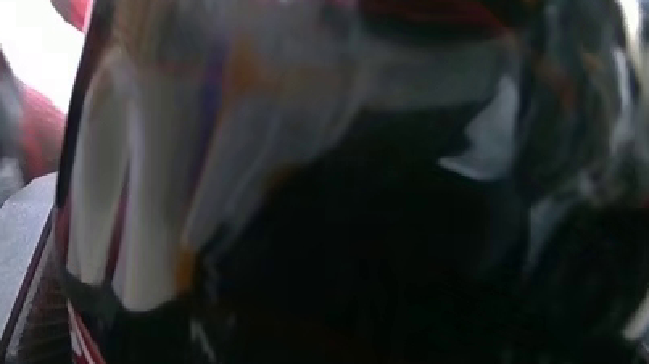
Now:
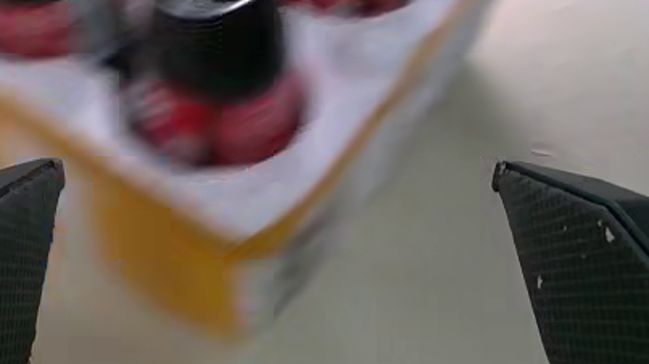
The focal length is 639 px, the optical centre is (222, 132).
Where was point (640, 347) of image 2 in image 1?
on the gripper
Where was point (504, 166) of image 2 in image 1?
on the gripper
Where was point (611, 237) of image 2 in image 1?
on the gripper
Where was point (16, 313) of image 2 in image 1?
on the gripper
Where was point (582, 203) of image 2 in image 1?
on the gripper
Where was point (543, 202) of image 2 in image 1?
on the gripper
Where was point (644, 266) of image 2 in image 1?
on the gripper
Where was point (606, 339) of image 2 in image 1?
on the gripper
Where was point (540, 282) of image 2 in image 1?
on the gripper
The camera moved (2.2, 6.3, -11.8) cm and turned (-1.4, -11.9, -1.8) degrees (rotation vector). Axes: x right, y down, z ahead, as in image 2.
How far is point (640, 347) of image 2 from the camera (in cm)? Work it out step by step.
In image 1: it moves with the camera, so can't triangulate
Depth ≈ 6.8 cm
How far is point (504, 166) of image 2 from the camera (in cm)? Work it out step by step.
In image 1: it moves with the camera, so can't triangulate
Depth ≈ 10.6 cm
